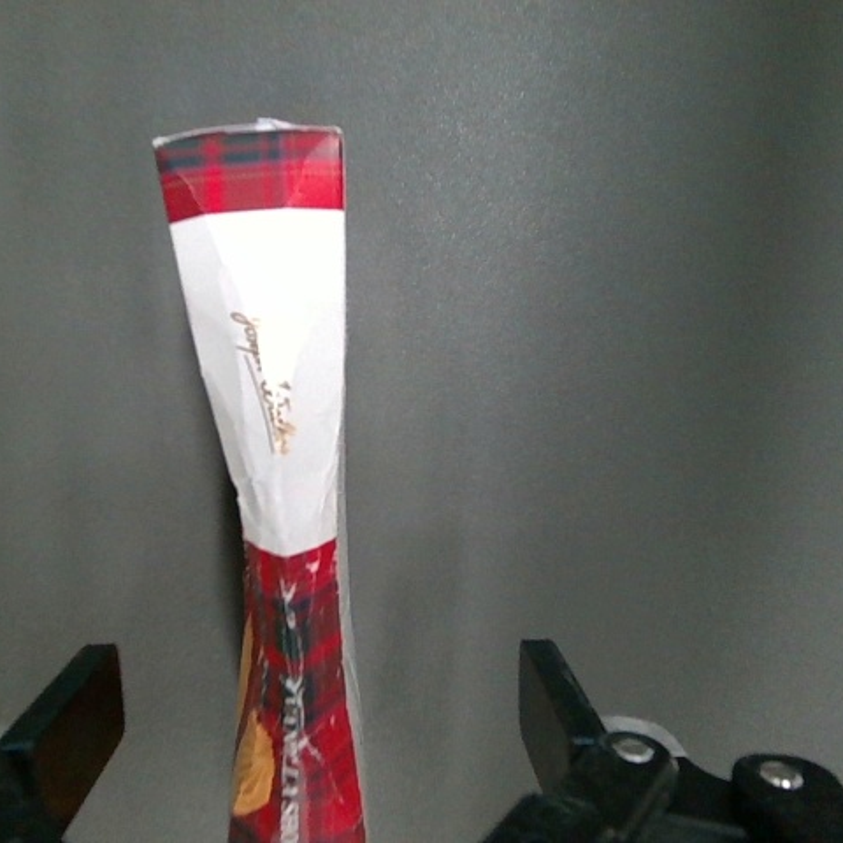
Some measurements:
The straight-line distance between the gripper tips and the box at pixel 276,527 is 37 mm.
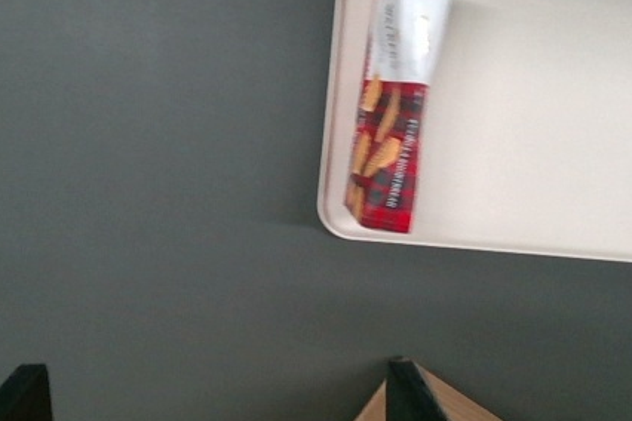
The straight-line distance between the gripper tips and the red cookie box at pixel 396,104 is 337 mm.
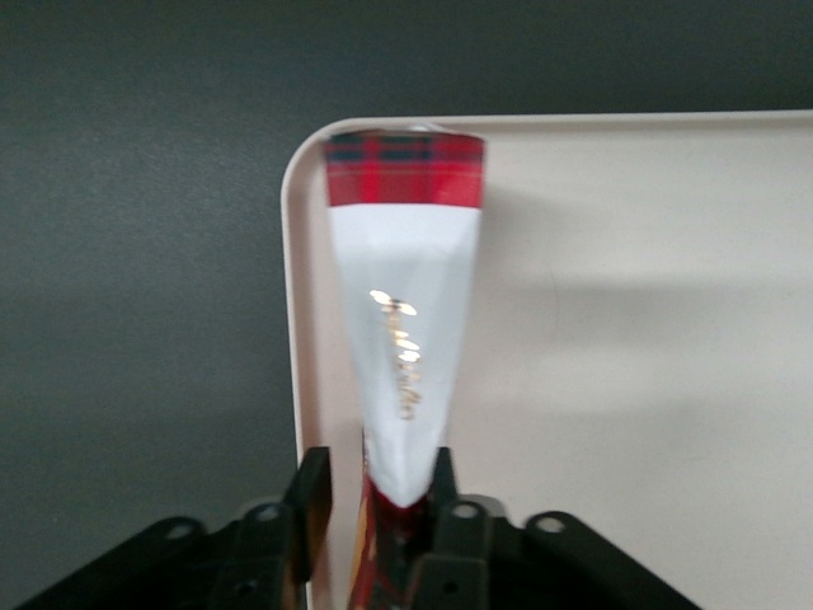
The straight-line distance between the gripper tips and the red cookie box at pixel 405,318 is 59 mm.
